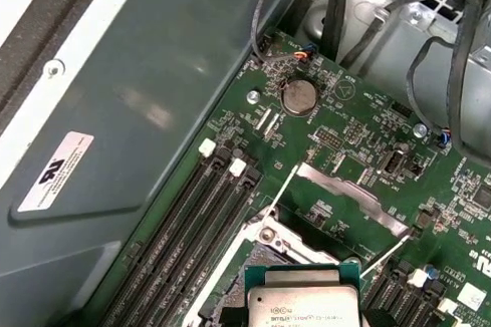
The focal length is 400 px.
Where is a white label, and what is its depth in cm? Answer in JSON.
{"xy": [58, 171], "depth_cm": 13.1}
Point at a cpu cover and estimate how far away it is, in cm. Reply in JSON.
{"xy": [351, 195], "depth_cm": 23.3}
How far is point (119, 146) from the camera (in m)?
0.162
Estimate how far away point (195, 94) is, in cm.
20.8
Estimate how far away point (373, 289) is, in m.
0.224
